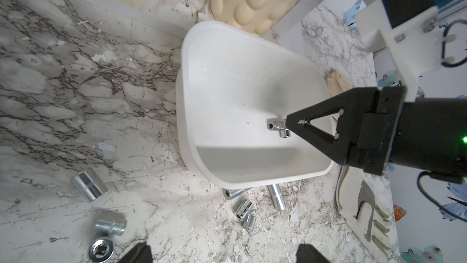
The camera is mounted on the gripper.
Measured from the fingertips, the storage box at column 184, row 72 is 13.7 cm away.
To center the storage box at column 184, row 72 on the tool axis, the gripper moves 3.5 cm to the left and 7.6 cm up.
